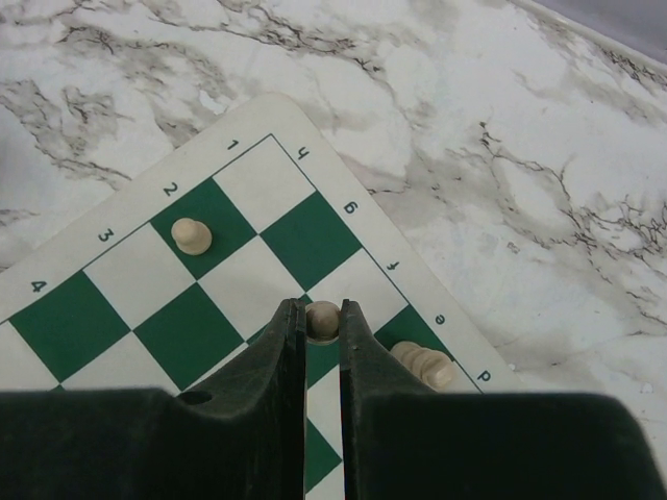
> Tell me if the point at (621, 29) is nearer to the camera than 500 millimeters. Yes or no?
yes
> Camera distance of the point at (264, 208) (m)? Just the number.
0.227
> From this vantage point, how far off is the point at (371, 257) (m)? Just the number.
0.230
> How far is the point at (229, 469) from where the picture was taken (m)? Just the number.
0.046
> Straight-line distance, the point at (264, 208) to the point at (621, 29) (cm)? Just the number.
23.9
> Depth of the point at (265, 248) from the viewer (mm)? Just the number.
224
